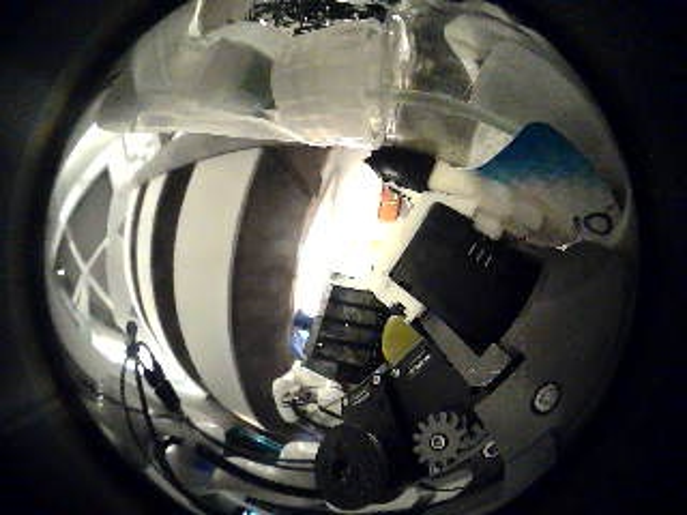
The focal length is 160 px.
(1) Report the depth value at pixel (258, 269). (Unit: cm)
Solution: 198.4 centimeters
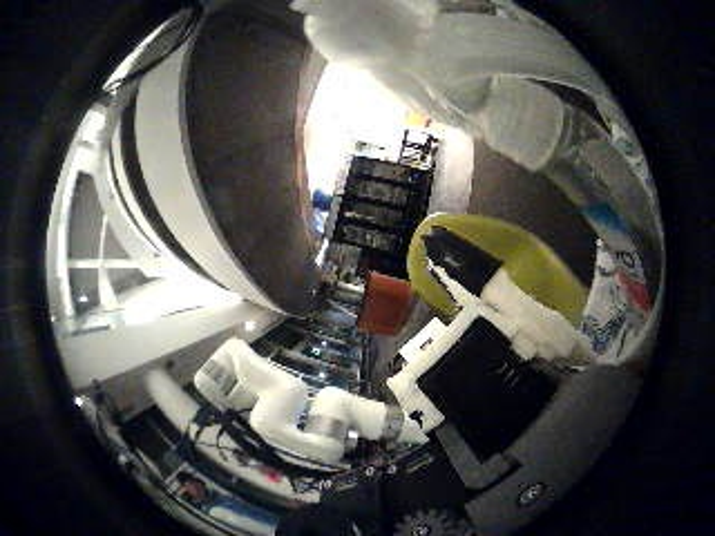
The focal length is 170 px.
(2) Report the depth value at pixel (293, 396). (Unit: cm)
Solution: 27.9 centimeters
